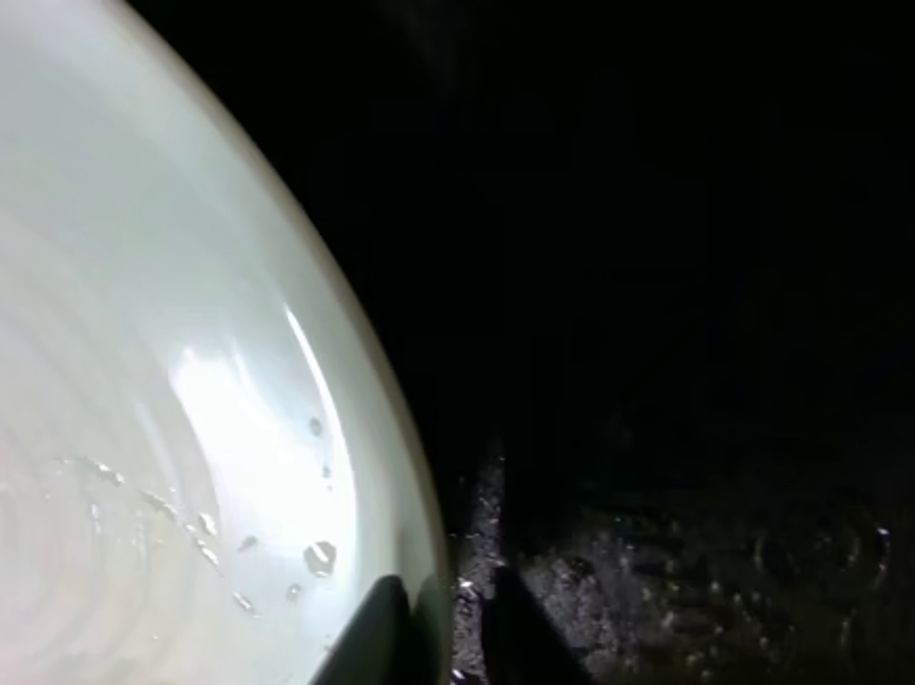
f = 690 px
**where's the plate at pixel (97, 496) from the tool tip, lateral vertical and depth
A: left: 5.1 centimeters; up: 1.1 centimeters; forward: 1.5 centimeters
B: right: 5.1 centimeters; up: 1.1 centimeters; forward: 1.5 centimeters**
A

